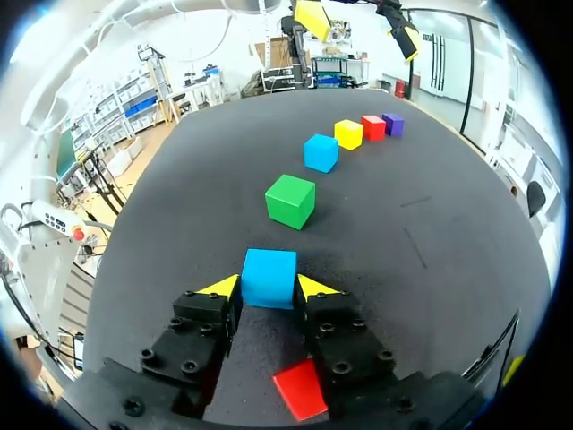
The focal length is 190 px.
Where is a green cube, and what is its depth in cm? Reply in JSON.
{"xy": [291, 202], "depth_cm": 13.8}
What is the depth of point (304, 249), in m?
0.14
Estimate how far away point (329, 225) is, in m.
0.15
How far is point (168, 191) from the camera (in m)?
0.22
